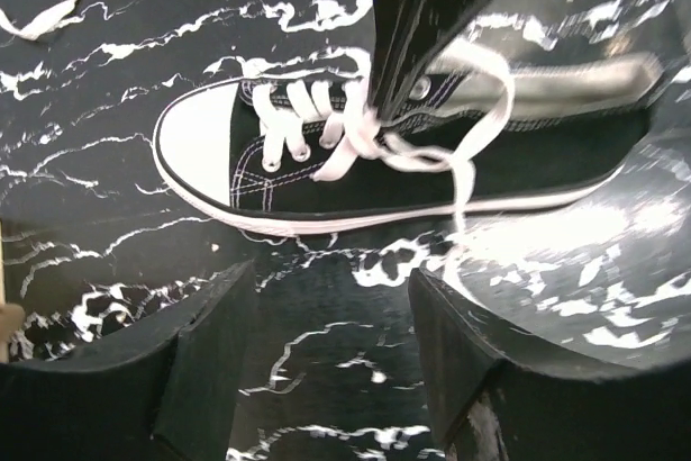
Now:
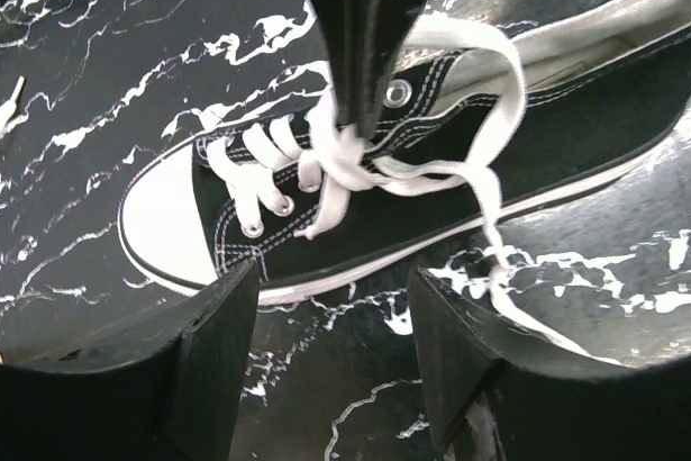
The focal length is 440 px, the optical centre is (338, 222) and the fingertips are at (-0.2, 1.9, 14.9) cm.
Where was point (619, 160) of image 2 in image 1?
[565, 188]
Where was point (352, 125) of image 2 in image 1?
[375, 108]
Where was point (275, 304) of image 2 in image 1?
[267, 234]
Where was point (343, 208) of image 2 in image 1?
[348, 167]
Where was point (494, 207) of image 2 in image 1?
[465, 199]
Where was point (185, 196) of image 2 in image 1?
[222, 123]
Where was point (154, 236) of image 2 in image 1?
[185, 149]
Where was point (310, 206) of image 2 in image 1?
[322, 159]
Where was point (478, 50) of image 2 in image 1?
[486, 75]
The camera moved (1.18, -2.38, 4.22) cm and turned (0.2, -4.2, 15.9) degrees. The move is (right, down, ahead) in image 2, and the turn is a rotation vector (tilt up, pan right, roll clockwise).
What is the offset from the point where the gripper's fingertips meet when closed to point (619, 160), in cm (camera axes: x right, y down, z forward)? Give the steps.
In image 1: (565, 188)
Lens distortion: small
Without the rotation = (565, 188) rotated by (-0.2, 4.2, -15.9) degrees = (588, 120)
Parallax in y = 120 - 160 = -40 px
Pixels from centre = 120 - 222 = -102 px
Depth = (focal length * move down - pixels from centre * move ahead) / parallax = (440 * (-2.38) - (-102) * 4.22) / (-40) = (-1047.2 - (-430.44)) / (-40) = -616.76 / (-40) = 15.4 cm
Right of the camera = (x - centre x) * depth / focal length = (619 - 338) * 15.4 / 440 = 9.8 cm
Down from the camera = (y - centre y) * depth / focal length = (160 - 222) * 15.4 / 440 = -2.2 cm
Offset = (right, down, depth) - fingertips = (9.8, -2.2, 15.4) - (-0.2, 1.9, 14.9) = (10.0, -4.1, 0.5) cm
Between the fingers? no
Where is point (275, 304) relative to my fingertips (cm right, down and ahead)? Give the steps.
In image 1: (267, 234)
Lens distortion: small
Without the rotation = (267, 234) rotated by (-0.2, 4.2, -15.9) degrees = (305, 250)
Parallax in y = 250 - 304 = -54 px
Pixels from centre = 250 - 222 = 28 px
Depth = (focal length * move down - pixels from centre * move ahead) / parallax = (440 * (-2.38) - 28 * 4.22) / (-54) = (-1047.2 - 118.16) / (-54) = -1165.36 / (-54) = 21.6 cm
Right of the camera = (x - centre x) * depth / focal length = (275 - 338) * 21.6 / 440 = -3.1 cm
Down from the camera = (y - centre y) * depth / focal length = (304 - 222) * 21.6 / 440 = 4.0 cm
Offset = (right, down, depth) - fingertips = (-3.1, 4.0, 21.6) - (-0.2, 1.9, 14.9) = (-2.9, 2.1, 6.7) cm
Between the fingers? no
